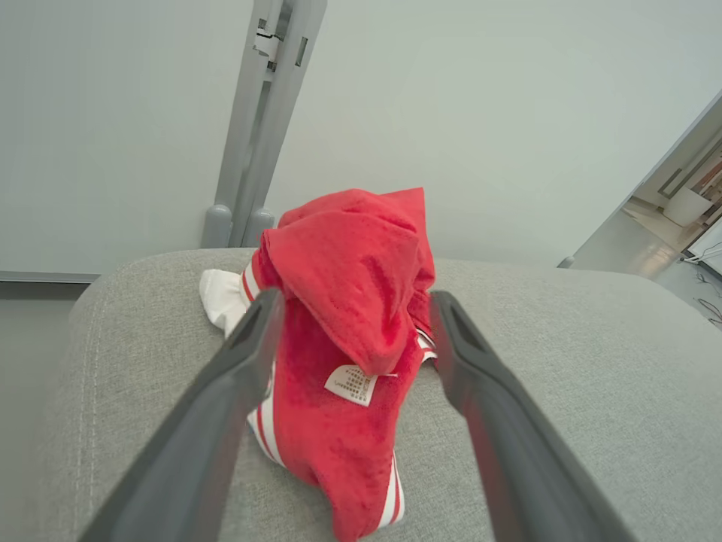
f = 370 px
When the surface at (233, 409) and the surface at (229, 244) are compared by camera distance, the farther is the surface at (229, 244).
The scene depth at the surface at (674, 470) is 0.305 m.
The image puts the surface at (602, 53) at a depth of 0.656 m.
In the depth comparison of the surface at (671, 209) and the surface at (103, 102), the closer one is the surface at (103, 102).
The depth of the surface at (235, 400) is 0.074 m.
Going straight from the surface at (103, 102) to the surface at (674, 470) covers 0.688 m.
Between the surface at (671, 209) and the surface at (235, 400), the distance is 4.567 m.
